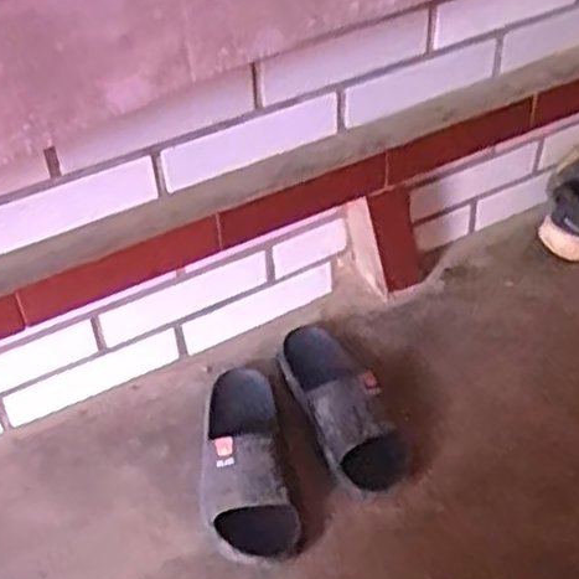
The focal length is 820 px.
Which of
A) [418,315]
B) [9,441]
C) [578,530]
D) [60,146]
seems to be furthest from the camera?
[418,315]

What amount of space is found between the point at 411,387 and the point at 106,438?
38.2cm

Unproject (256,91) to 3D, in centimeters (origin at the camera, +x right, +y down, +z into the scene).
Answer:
(-3.7, -22.0, 91.2)

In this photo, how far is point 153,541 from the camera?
94.1cm

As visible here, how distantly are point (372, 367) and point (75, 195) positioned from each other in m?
0.411

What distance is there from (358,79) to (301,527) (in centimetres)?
52.4

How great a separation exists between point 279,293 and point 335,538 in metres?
0.364

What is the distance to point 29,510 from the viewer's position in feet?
3.182

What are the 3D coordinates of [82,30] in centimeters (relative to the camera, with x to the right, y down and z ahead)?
(-18.0, -22.5, 70.7)

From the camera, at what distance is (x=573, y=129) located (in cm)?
125.9

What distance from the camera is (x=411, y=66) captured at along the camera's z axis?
1024 millimetres

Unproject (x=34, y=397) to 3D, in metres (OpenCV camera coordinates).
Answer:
(-0.319, 0.135, 1.011)

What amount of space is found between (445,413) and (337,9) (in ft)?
1.578

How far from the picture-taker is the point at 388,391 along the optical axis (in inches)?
39.16

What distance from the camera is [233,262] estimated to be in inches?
41.65

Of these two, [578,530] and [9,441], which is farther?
[9,441]

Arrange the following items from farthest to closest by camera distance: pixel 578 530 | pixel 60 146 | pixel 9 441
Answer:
pixel 9 441 → pixel 578 530 → pixel 60 146

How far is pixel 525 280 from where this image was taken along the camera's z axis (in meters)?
1.189

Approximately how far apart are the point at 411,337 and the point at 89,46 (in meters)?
0.586

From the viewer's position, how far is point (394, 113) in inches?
40.94

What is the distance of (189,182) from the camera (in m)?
0.960

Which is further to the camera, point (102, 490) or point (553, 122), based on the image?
point (553, 122)

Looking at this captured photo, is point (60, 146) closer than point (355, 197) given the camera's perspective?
Yes
